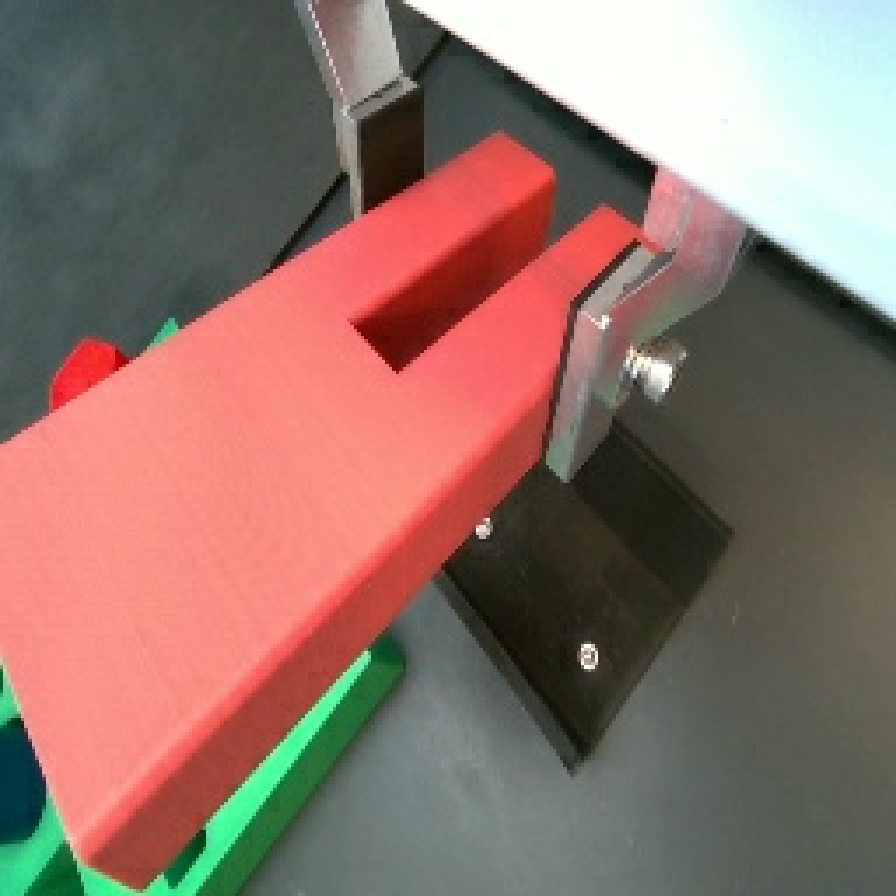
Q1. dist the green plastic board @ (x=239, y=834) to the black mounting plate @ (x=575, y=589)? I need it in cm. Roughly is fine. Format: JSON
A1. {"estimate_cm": 19}

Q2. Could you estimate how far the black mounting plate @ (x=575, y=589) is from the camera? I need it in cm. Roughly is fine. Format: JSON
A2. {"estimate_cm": 29}

